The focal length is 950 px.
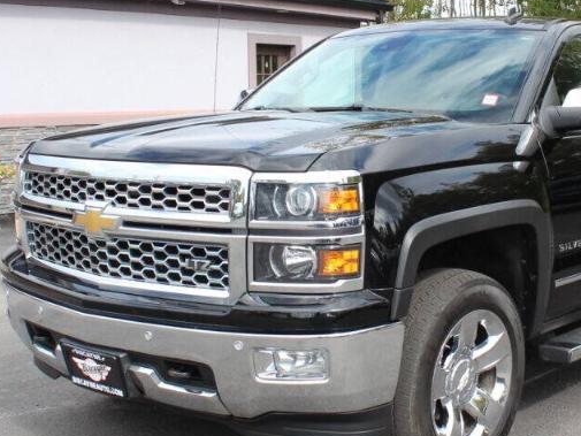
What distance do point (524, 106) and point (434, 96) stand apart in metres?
0.49

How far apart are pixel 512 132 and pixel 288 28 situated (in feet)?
40.9

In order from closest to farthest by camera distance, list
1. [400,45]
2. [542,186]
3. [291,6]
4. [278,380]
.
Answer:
1. [278,380]
2. [542,186]
3. [400,45]
4. [291,6]

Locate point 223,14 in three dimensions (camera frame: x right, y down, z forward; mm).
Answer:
(-1054, -3240, 15199)

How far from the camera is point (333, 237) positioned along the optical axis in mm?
3320

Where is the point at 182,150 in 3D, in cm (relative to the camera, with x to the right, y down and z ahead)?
(-40, -26, 362)

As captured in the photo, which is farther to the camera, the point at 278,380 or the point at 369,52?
the point at 369,52

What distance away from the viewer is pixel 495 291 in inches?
153

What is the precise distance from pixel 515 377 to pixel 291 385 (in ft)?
3.90

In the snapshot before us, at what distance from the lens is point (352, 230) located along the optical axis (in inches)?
132

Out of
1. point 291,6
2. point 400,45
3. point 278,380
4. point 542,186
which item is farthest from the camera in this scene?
point 291,6

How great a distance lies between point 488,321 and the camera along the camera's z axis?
12.9 ft

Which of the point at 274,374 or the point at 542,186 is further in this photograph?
the point at 542,186

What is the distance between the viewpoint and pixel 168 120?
4455 millimetres

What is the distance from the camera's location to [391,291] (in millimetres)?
3445

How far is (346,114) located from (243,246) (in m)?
1.28

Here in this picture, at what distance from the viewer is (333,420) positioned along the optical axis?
3492mm

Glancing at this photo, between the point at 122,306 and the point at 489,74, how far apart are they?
2.12m

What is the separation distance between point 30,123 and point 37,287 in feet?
30.3

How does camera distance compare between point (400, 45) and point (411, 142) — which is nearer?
point (411, 142)

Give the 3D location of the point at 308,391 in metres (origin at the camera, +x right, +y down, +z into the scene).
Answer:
(0.07, 0.61, 3.37)

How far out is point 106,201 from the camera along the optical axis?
3.79 metres

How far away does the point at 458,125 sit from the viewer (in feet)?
13.1
